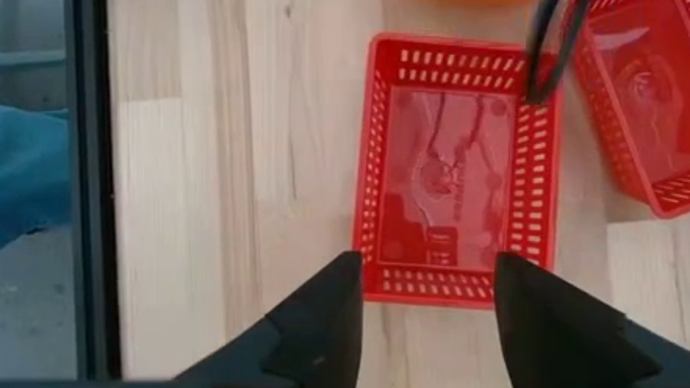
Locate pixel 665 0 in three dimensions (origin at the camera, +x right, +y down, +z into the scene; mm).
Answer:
(225, -135, 335)

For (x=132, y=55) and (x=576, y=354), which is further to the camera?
(x=132, y=55)

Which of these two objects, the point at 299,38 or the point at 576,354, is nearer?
the point at 576,354

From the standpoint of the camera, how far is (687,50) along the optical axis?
33.3 centimetres

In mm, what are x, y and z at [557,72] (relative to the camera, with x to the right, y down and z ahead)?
(123, -70, 283)

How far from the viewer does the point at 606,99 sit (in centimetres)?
28.5

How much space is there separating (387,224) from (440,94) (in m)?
0.096

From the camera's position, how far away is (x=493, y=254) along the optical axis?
33.7 centimetres

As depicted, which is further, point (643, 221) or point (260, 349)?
point (643, 221)

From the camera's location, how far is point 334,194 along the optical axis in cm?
34.6

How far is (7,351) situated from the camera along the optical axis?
1151 millimetres

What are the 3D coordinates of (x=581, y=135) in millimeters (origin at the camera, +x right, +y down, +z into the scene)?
(163, -40, 337)

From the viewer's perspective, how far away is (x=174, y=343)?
1.147ft

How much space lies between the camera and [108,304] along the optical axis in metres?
0.354

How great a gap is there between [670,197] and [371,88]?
0.636 feet

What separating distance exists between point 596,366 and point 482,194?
28.3 centimetres

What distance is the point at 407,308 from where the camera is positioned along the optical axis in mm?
339

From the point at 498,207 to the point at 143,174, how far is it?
24.2 centimetres

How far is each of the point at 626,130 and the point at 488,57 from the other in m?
0.089

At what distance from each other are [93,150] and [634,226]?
0.371 meters

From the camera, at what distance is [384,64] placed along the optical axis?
0.312 m
